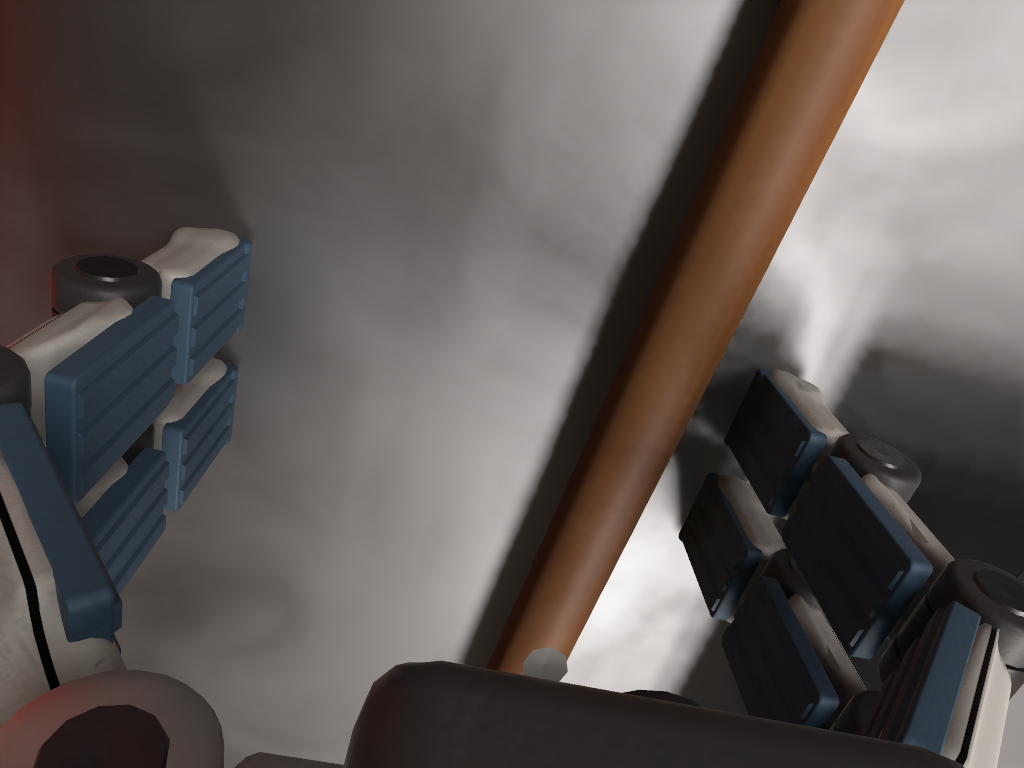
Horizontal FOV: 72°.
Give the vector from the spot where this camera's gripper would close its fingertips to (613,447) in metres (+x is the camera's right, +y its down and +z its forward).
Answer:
(0.026, 0.005, -0.006)

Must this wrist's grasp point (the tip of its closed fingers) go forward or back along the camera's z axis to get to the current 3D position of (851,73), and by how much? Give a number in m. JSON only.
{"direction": "back", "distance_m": 0.038}

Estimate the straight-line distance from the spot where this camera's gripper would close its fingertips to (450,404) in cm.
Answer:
1.1

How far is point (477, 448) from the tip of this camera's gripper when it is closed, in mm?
14

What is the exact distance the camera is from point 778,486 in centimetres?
13.5

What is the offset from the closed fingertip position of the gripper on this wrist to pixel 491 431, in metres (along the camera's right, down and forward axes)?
(0.000, 0.003, 0.010)

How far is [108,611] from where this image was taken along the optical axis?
2.36 inches

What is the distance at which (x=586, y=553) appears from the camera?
0.15m

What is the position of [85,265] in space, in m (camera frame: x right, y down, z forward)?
(-0.064, -0.018, 0.106)

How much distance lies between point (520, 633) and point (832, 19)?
0.452 feet

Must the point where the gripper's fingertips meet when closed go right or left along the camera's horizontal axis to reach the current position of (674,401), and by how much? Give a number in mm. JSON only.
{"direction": "right", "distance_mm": 36}

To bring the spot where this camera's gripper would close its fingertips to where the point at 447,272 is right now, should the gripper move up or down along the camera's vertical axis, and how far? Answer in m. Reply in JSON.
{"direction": "up", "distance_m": 0.030}

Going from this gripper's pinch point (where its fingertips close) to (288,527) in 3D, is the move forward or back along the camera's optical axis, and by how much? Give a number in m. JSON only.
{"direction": "forward", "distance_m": 0.021}

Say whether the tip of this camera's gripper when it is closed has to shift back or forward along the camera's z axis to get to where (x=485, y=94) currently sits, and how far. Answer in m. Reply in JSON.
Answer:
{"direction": "back", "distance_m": 0.022}

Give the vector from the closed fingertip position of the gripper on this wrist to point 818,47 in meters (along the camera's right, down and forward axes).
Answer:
(0.052, -0.059, -0.040)

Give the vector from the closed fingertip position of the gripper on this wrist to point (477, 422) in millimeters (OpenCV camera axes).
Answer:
(-3, 1, 9)

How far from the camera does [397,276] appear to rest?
142 mm

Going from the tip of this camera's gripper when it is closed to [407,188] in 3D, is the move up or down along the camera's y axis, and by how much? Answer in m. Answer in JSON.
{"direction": "up", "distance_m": 0.044}
